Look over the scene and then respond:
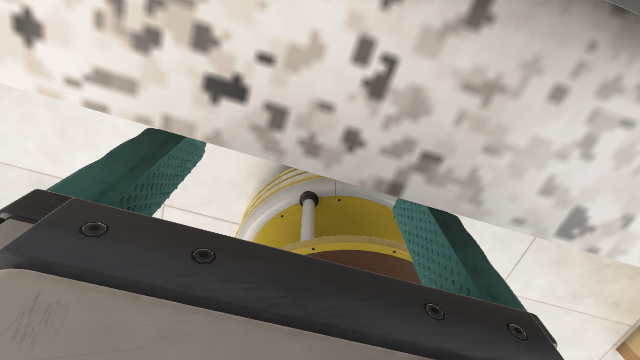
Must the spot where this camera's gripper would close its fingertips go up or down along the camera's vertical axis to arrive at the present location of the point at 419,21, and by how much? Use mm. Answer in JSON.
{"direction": "up", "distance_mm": 18}

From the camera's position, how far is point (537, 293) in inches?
48.34

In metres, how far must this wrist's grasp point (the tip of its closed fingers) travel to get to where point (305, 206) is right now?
0.59

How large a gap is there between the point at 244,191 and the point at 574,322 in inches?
53.02

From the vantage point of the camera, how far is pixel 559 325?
1298 millimetres

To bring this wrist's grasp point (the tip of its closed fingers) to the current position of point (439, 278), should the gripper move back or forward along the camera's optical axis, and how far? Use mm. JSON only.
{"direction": "back", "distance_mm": 57}

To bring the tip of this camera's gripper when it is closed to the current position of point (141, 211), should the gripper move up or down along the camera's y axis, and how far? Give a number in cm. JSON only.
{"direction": "down", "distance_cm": 1.8}

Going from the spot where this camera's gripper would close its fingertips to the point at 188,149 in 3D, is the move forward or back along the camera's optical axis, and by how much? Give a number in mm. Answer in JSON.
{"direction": "back", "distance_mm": 36}

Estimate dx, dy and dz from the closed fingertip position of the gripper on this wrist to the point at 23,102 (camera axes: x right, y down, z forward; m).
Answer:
(-0.809, -0.206, 0.734)

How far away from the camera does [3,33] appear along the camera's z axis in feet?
0.18

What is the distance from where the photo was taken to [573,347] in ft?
4.43

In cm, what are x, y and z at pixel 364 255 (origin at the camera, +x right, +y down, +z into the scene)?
(8.0, 13.6, 60.2)

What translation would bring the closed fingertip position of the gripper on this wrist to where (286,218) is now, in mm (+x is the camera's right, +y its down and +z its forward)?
(-78, 105, 664)

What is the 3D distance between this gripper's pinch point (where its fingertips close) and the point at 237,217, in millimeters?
941

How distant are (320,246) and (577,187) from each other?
543mm

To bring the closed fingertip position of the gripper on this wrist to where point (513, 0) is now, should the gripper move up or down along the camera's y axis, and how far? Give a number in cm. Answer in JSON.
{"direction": "up", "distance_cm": 2.1}

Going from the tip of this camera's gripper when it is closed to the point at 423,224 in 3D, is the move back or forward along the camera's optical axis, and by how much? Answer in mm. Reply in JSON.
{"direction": "back", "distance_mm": 32}

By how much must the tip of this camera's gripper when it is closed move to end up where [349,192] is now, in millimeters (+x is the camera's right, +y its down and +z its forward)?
(79, 38, 636)

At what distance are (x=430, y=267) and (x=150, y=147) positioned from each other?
4.66 inches

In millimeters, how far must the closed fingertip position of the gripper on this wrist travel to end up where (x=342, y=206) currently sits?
658
